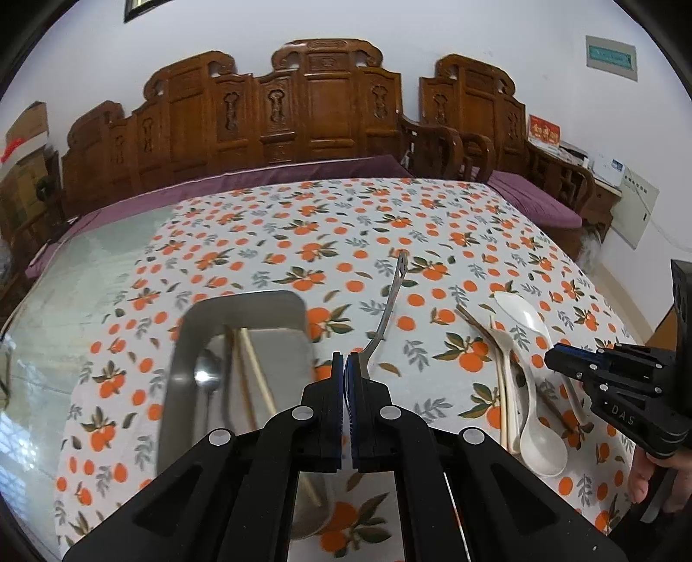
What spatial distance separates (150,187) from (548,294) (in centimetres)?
161.3

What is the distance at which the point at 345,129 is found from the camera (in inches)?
42.05

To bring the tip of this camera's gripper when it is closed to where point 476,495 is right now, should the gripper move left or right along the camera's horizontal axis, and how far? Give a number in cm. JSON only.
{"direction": "right", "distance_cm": 3.3}

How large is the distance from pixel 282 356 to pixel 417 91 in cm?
140.4

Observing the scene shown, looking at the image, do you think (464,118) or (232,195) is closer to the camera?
(232,195)

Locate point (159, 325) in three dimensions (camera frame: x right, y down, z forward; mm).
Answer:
(-237, 40, 278)

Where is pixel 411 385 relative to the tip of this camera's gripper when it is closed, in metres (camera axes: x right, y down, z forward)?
(0.062, 0.051, 0.103)

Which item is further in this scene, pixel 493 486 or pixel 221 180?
pixel 221 180

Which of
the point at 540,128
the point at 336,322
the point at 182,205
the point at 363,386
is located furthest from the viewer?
the point at 540,128

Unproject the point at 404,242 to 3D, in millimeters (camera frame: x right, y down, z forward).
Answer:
(93, -82, 408)

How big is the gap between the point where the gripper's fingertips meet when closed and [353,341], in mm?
141

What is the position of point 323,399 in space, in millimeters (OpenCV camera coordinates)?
(-8, 38, 91)

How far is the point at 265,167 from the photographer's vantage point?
105.3 centimetres

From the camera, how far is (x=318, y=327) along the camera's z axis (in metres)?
0.284

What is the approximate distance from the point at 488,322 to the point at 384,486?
0.220m

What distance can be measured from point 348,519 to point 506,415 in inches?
6.66

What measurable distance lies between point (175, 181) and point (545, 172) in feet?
6.351

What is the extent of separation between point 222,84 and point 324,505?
147.2cm

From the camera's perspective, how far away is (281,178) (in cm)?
96.2

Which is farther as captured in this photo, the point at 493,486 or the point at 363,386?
the point at 363,386

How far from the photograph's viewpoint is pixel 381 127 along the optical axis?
107.9 cm

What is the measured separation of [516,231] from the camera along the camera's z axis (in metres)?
0.460

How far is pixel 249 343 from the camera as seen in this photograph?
0.854ft

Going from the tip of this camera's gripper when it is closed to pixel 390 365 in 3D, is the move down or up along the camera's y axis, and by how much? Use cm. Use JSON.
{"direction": "down", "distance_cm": 3.5}

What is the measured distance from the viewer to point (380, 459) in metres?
0.065

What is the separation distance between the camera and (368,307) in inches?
12.05

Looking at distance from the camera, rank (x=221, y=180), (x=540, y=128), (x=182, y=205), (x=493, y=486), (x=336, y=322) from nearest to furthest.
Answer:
(x=493, y=486) → (x=336, y=322) → (x=182, y=205) → (x=221, y=180) → (x=540, y=128)
